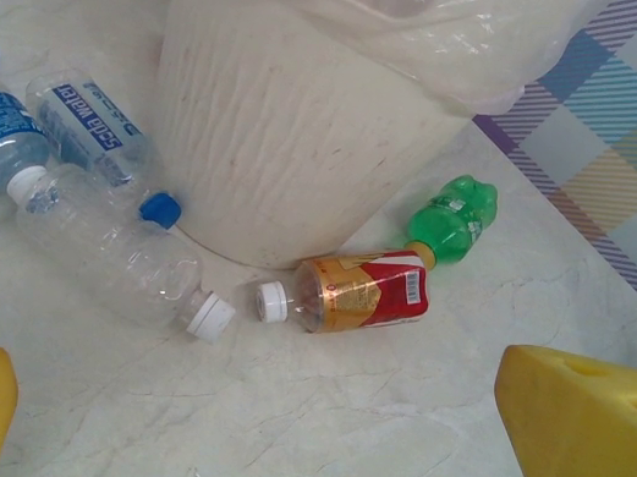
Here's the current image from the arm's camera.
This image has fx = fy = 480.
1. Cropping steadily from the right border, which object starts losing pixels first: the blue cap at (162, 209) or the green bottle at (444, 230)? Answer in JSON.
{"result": "the green bottle"}
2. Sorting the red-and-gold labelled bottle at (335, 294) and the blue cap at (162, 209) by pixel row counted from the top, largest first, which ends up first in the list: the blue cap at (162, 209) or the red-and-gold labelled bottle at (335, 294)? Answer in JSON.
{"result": "the red-and-gold labelled bottle"}
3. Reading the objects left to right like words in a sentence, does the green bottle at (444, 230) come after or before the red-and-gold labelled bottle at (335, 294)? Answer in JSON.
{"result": "after"}
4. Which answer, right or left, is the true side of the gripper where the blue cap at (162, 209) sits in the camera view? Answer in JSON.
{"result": "left"}
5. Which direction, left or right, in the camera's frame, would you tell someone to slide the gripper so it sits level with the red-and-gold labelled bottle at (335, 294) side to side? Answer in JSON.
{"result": "right"}
